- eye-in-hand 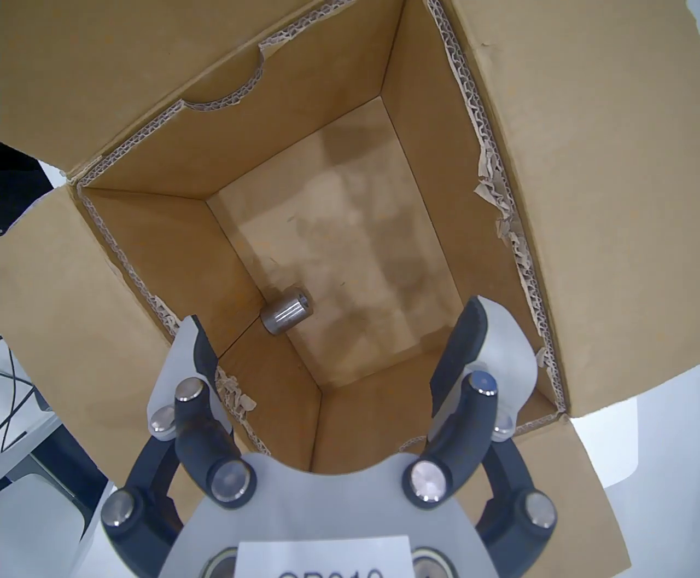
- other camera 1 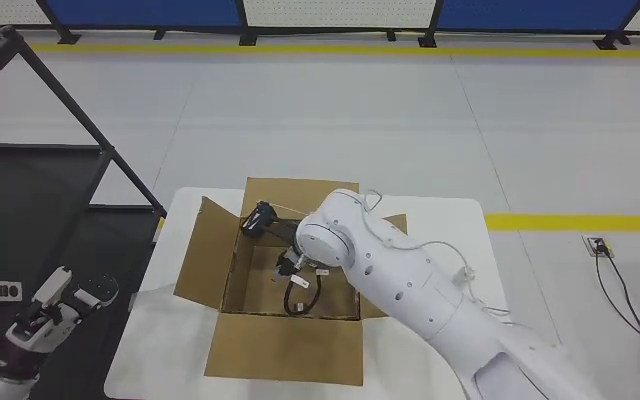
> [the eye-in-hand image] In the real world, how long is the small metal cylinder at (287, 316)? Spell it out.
Six centimetres.
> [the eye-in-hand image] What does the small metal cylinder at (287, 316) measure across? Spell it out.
Four centimetres.
